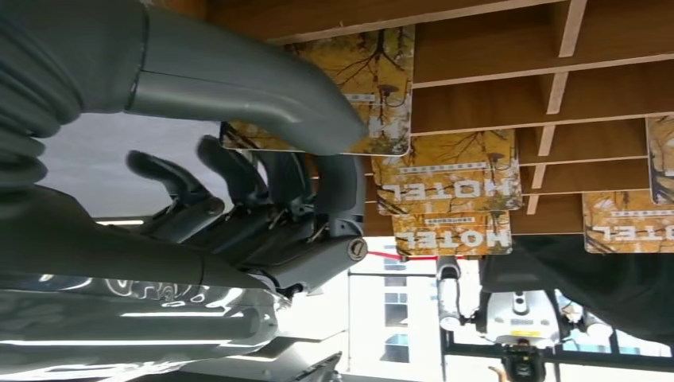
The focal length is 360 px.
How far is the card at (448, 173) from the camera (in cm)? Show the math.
Physical size ~ 6.4 cm
Endpoints: (374, 180), (518, 168)
Size in pixels = sqrt((518 - 374)**2 + (180 - 168)**2) = 144 px
Depth = focal length * physical size / size in pixels = 360 * 6.4 / 144 = 16.0 cm
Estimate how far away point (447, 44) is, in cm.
13.0
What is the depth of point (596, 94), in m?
0.134
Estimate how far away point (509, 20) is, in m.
0.124
